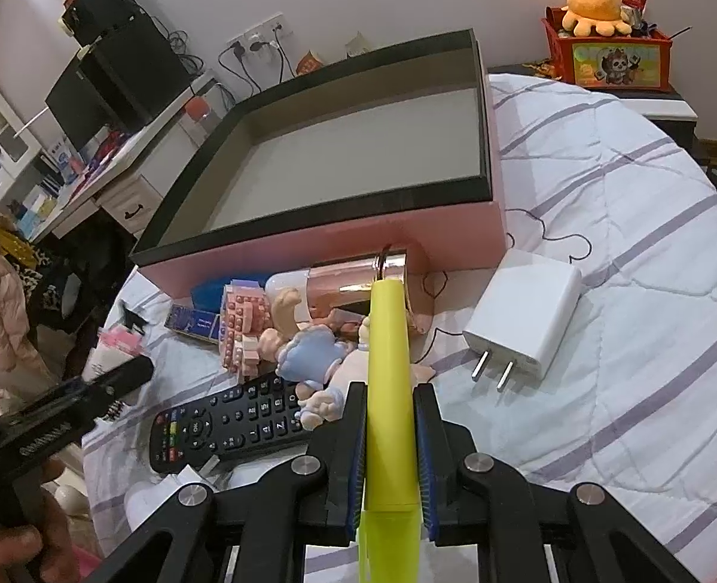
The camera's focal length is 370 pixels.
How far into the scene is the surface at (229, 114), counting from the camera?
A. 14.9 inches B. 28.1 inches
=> A
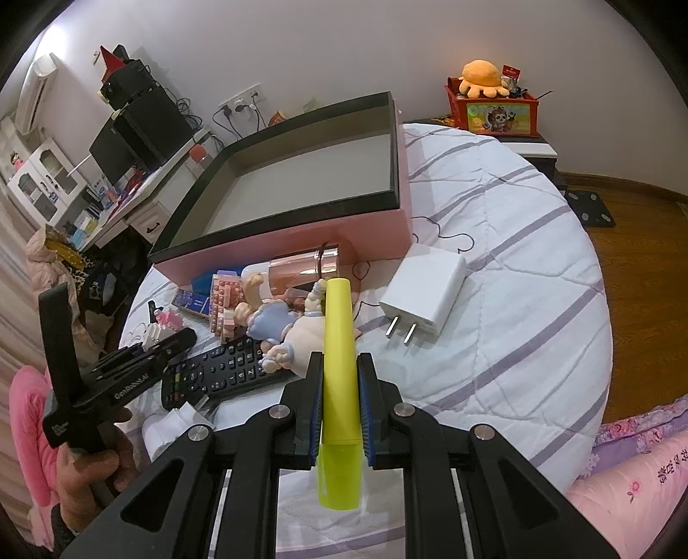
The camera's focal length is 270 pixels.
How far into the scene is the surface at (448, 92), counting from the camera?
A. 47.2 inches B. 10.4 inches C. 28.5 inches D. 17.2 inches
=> C
